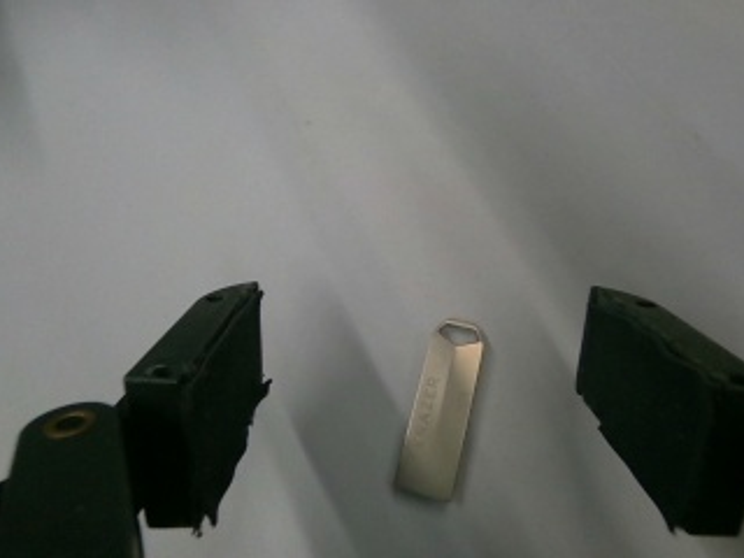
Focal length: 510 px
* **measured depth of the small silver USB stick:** 11.2 centimetres.
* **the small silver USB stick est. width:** 1.3 centimetres.
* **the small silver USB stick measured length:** 3.9 centimetres.
